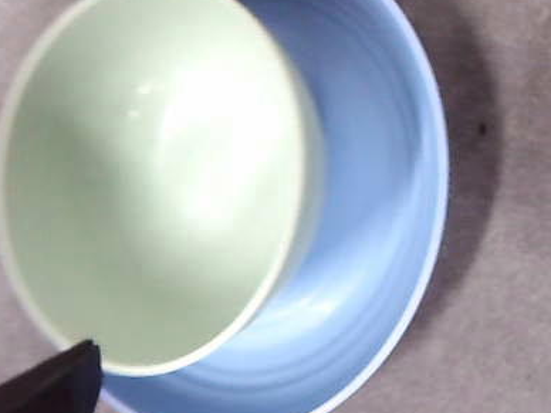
In which horizontal direction in the image should the gripper be moved to increase its clearance from the green bowl at (x=158, y=175)? Right
Which way must the blue plate at (x=331, y=327) move to reach the green bowl at (x=158, y=175), left or right? Left
The green bowl at (x=158, y=175) doesn't move. Which direction in the frame, up or down, does the blue plate at (x=331, y=327) have to travel to reach it? Up
